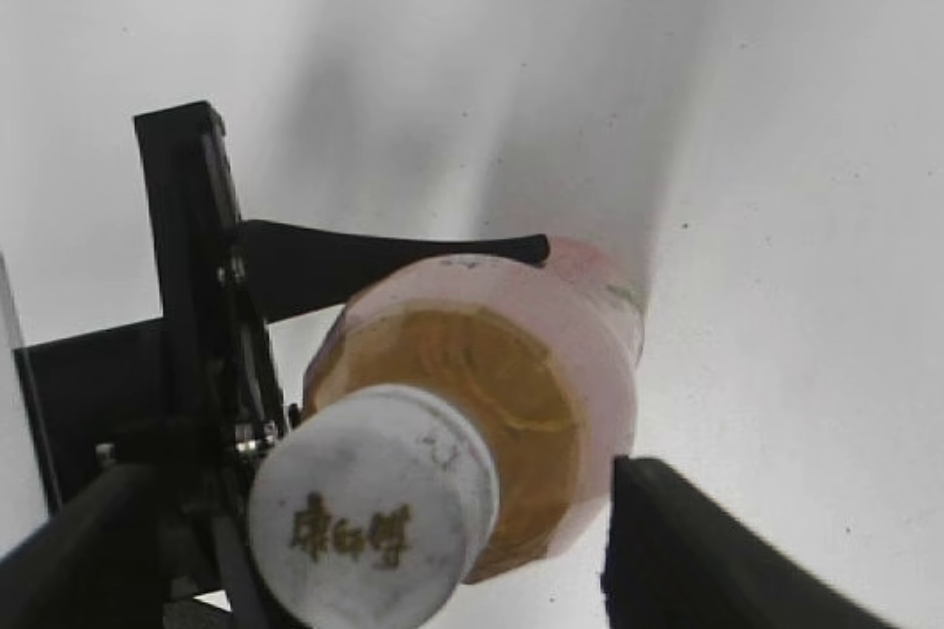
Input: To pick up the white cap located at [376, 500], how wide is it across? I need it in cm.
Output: 3.5 cm
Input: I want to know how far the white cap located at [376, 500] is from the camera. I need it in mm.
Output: 111 mm
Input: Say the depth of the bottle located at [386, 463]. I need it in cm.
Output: 11.1 cm
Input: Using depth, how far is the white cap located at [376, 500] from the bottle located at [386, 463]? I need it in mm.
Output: 5 mm
